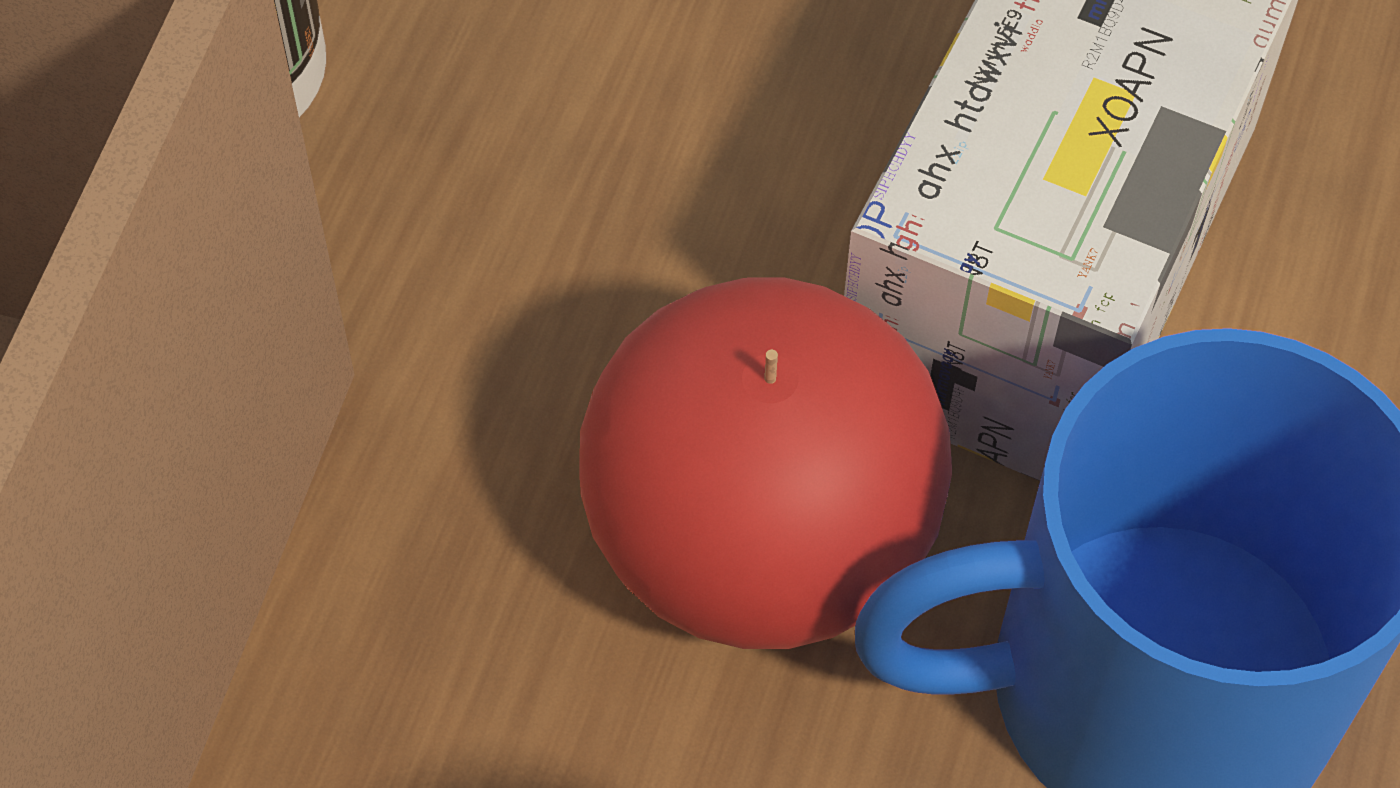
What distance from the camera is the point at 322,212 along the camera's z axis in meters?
0.673

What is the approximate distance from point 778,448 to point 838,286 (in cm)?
11.6

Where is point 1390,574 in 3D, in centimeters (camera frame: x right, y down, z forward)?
(14.7, 3.8, 56.0)

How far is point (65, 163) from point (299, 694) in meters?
0.132

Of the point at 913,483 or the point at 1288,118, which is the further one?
the point at 1288,118

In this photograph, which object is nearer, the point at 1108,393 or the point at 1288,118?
the point at 1108,393

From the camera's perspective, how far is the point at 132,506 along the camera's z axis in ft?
1.680

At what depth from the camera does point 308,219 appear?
1.900ft

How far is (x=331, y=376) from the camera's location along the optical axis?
63.0 cm

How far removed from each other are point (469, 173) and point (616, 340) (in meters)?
0.063

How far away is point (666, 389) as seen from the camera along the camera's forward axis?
56.6 cm

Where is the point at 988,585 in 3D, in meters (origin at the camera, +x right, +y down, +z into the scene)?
(0.059, 0.039, 0.539)

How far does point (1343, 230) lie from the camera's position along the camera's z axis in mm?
673

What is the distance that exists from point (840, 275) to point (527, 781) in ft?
0.507

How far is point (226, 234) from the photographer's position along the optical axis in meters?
0.527

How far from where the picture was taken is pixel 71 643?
0.497 metres

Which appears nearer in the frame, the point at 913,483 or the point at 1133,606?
the point at 913,483
